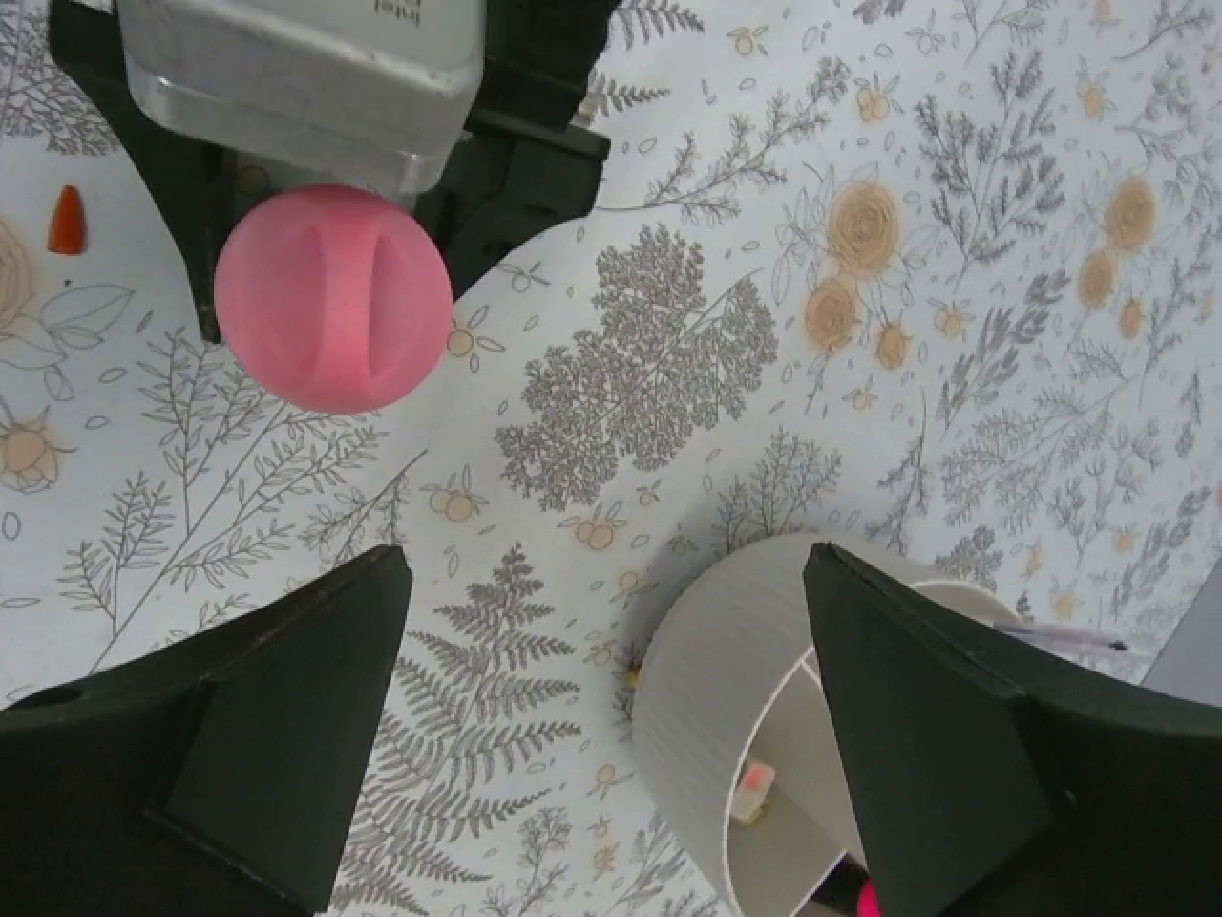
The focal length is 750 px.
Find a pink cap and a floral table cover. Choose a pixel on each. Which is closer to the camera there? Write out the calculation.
Pink cap: at (333, 281), depth: about 12.3 cm
Floral table cover: at (884, 285), depth: about 34.1 cm
Depths: 12.3 < 34.1
Closer: pink cap
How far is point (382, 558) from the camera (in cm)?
13.5
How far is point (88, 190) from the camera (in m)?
0.22
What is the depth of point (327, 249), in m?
0.12
